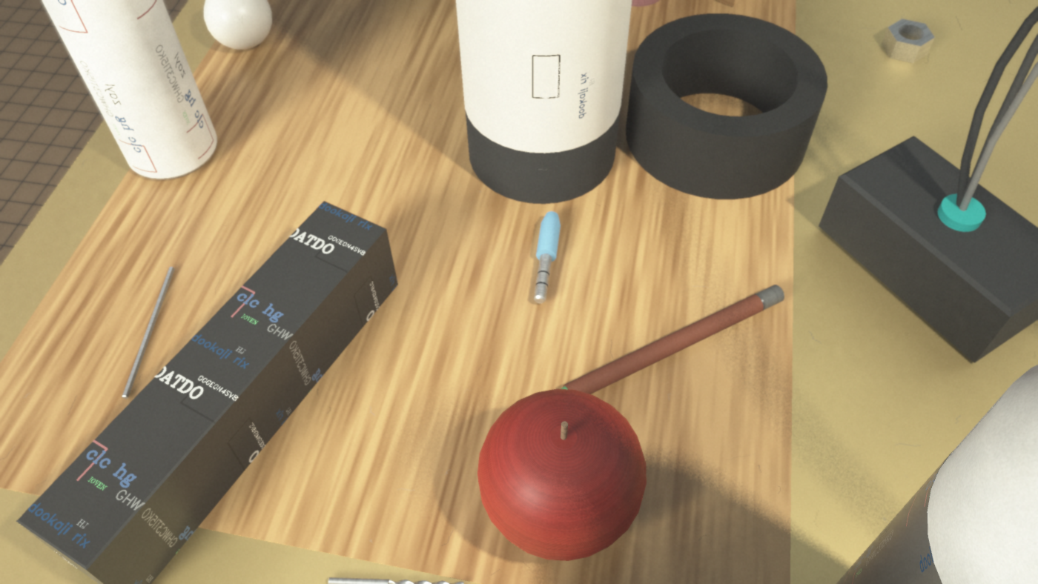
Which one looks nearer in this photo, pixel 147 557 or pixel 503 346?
pixel 147 557

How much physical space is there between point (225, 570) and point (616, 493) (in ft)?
0.561

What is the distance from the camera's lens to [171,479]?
33.8 cm

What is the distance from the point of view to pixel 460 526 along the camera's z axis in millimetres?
369

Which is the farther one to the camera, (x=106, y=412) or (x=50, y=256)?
(x=50, y=256)

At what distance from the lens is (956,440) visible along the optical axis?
0.391 meters

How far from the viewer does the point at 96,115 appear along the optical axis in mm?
1574

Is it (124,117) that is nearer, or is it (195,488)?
(195,488)

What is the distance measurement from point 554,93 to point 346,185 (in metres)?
0.144

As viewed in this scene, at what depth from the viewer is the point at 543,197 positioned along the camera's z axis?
47.9 centimetres

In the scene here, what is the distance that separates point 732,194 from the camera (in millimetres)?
480

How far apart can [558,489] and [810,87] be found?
0.922 feet

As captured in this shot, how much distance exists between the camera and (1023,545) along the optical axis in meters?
0.172

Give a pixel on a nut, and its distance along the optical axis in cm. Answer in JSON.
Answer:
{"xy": [907, 41], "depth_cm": 54.6}

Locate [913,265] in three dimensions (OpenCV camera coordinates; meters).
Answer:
(0.195, -0.013, 0.419)

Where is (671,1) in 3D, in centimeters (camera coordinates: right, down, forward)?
(10.7, -20.5, 59.8)

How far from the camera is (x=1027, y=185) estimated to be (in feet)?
1.597

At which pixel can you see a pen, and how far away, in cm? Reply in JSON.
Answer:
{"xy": [677, 341], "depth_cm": 41.5}

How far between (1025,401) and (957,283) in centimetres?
23.8
